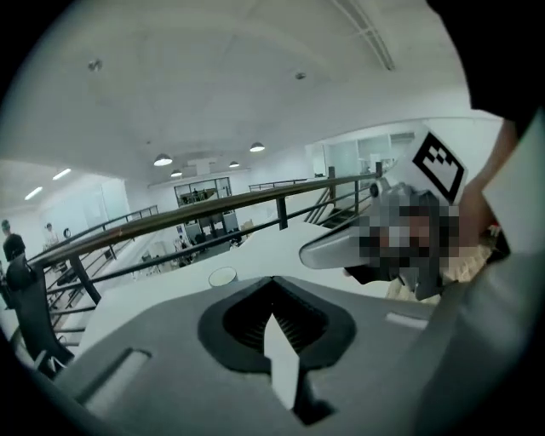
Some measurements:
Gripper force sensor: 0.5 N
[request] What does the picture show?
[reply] A fisheye view over a gripper shows a white surface, metal railings, a second device with a black-and-white marker, and a bright room with ceiling lamps and a few people in the background.
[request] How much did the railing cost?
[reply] I can't tell the railing's price from a photo.
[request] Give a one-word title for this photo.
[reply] Workspace
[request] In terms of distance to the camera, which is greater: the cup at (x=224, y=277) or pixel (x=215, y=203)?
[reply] Pixel (x=215, y=203)
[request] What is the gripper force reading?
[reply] 0.5 N
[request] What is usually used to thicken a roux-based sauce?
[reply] Flour cooked in fat
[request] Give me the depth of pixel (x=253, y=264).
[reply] 0.52 m
